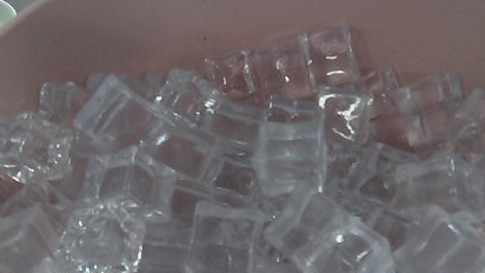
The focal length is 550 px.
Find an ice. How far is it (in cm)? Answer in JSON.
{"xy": [30, 147], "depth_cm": 17.8}
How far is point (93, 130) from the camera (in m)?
0.189
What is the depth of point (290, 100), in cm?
22.2
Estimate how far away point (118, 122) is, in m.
0.192
